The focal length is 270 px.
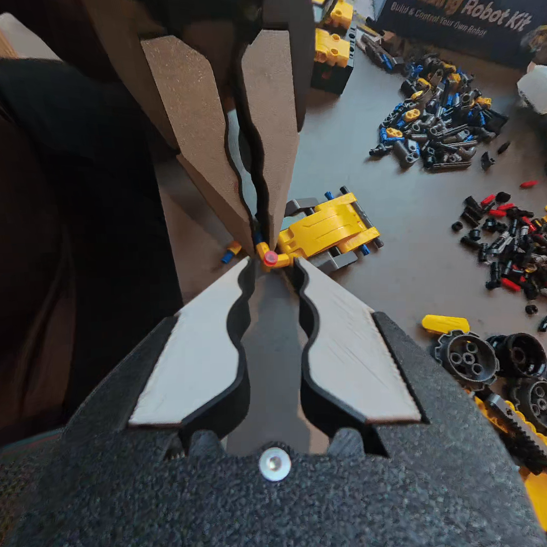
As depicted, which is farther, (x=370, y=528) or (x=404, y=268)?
(x=404, y=268)

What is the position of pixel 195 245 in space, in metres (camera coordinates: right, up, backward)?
(-0.051, 0.018, -0.183)

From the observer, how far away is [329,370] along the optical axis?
74 millimetres

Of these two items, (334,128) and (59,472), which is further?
(334,128)

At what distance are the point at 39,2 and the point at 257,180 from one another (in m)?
0.173

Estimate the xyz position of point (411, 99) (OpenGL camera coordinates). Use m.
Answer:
(0.130, 0.162, -0.266)

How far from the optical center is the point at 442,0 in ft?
0.886

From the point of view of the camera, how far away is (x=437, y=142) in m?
0.250

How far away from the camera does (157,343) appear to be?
3.25 inches

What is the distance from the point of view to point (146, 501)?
45mm

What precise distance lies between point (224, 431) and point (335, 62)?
10.46 inches

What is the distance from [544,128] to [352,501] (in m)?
0.427

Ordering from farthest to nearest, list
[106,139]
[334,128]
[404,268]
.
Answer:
[106,139] → [334,128] → [404,268]

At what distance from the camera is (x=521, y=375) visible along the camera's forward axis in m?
0.180

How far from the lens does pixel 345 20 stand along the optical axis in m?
0.240

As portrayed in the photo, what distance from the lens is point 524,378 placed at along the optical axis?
0.181 meters

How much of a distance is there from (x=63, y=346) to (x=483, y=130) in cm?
42.5

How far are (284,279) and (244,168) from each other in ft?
0.258

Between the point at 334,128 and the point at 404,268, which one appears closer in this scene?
the point at 404,268

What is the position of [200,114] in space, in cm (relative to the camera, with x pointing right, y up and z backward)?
(-3.2, 7.0, -12.6)

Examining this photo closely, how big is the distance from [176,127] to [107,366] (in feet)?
0.668

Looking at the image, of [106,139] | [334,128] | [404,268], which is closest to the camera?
[404,268]

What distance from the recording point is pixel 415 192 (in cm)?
23.7
